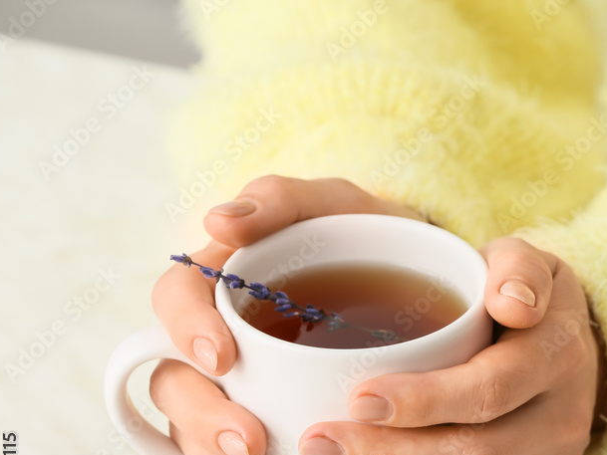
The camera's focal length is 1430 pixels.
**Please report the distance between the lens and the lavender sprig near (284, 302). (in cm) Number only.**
42

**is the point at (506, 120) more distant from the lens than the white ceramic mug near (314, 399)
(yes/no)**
Yes

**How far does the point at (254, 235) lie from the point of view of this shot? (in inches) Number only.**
18

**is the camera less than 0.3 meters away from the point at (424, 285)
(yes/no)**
No

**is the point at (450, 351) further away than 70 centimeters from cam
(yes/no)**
No

